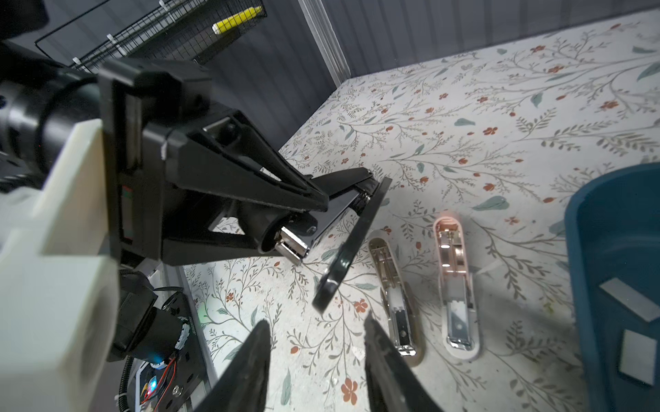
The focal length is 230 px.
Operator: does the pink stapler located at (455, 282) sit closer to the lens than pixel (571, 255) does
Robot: nope
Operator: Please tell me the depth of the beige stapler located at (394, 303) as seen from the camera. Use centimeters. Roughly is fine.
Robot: 23 cm
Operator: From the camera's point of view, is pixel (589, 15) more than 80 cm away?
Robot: nope
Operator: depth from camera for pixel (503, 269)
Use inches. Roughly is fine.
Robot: 8 in
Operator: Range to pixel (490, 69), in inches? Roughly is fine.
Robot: 16 in
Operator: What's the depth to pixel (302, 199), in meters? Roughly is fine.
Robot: 0.12 m
